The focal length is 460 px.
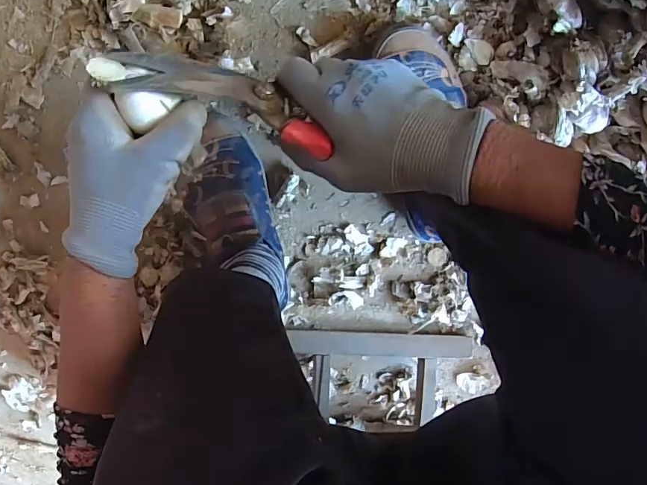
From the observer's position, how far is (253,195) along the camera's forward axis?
44.3 cm

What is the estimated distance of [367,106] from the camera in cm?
26.8

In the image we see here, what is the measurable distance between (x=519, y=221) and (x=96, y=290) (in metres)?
0.259

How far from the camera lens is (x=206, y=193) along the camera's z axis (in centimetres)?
45.0

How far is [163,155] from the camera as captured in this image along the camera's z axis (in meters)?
0.256

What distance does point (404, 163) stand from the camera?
270 millimetres

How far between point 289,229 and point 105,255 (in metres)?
0.287

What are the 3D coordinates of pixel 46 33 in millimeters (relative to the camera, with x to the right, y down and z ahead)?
(-256, -229, 368)

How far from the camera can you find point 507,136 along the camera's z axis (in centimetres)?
25.4

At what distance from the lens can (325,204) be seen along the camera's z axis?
511 millimetres

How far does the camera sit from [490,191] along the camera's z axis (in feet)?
0.835

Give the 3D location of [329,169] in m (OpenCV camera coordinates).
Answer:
(0.005, -0.046, 0.291)

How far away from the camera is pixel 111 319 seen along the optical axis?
0.263 metres

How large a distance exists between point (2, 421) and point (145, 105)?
29.36 inches

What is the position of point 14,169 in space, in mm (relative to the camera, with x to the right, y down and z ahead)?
(-339, -100, 433)
